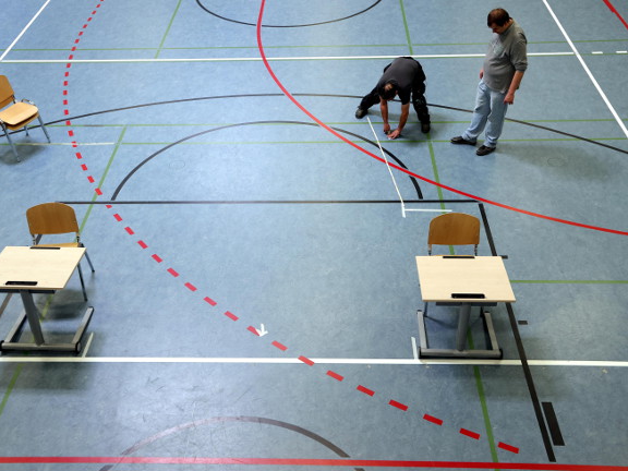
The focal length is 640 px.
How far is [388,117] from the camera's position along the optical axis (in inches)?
352

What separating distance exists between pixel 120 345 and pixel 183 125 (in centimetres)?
376

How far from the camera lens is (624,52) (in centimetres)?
1005

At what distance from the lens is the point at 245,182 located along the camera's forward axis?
794 cm

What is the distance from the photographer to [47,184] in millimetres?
7885

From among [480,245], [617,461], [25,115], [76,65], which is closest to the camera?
[617,461]

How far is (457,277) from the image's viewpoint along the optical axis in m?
5.69

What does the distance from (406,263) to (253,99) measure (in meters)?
3.79

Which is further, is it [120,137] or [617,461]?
[120,137]

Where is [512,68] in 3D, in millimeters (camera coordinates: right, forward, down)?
(2345, 7562, -1973)

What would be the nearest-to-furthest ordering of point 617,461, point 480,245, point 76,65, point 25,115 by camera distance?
1. point 617,461
2. point 480,245
3. point 25,115
4. point 76,65

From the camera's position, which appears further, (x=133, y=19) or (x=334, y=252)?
(x=133, y=19)

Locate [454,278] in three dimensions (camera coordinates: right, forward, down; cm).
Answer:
(124, 568, 38)

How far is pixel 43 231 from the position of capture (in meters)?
6.59

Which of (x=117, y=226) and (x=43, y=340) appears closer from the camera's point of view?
(x=43, y=340)

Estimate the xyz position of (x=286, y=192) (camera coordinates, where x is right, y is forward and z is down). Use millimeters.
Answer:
(-341, 7795, -528)

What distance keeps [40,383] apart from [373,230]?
3780 mm

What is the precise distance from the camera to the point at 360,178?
796 cm

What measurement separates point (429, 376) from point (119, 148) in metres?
5.10

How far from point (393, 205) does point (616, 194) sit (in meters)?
2.67

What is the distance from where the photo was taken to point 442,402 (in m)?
5.60

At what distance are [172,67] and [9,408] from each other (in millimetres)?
6089

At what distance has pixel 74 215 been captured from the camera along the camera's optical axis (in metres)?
6.51
